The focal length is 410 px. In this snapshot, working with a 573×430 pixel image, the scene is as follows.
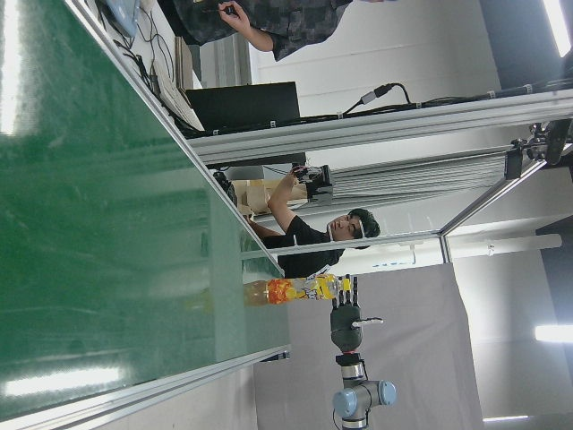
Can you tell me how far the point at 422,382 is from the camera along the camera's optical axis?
5.593ft

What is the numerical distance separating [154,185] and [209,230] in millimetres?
189

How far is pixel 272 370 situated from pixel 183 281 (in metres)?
1.466

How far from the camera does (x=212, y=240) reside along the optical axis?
0.579 m

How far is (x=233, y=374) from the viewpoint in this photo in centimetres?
142.1

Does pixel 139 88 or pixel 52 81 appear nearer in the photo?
pixel 52 81

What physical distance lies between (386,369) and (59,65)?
1756 mm

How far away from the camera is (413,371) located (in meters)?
1.725

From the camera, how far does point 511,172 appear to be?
0.918 m

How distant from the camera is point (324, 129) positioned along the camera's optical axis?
2.538 ft

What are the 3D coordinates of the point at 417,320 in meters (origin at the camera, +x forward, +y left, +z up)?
(1.785, -0.560, -0.455)

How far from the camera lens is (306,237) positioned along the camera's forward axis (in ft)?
6.781

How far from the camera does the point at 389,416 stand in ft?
5.518

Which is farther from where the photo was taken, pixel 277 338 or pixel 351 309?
pixel 351 309

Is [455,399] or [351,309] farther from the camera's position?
[455,399]

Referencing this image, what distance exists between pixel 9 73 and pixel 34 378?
15.4 centimetres

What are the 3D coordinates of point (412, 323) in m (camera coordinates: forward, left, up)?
(1.785, -0.537, -0.470)

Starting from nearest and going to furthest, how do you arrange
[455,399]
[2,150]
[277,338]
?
[2,150], [277,338], [455,399]

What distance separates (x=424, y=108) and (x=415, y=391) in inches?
53.01

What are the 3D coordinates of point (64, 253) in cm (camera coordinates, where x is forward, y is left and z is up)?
(23.7, 12.8, -2.2)

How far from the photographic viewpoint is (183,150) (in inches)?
19.41

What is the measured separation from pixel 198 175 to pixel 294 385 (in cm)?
143.8

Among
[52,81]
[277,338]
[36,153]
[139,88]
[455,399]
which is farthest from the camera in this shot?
[455,399]
